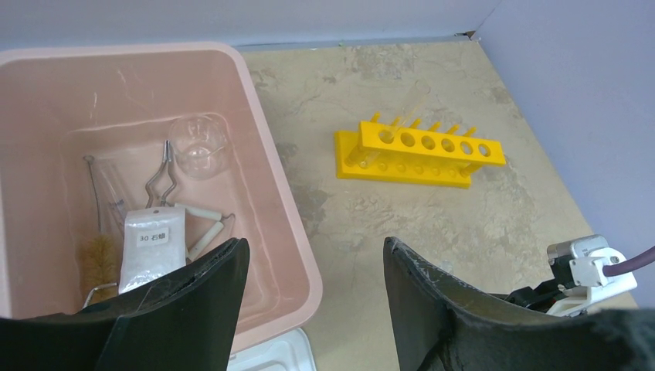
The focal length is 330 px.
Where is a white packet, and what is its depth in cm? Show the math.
Position in the image: (152, 247)
Endpoints: (123, 249), (185, 249)
Apparent span = 185 - 123 = 62 px
True span ~ 6.0 cm
Distance from the camera = focal length * true span / apparent span = 330 * 6.0 / 62 = 31.9 cm
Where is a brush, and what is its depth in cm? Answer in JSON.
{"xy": [100, 259], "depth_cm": 32.8}
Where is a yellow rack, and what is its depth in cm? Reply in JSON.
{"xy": [421, 151], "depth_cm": 43.9}
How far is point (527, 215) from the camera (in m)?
0.580
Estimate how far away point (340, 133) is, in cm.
50.8
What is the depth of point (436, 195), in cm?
53.5
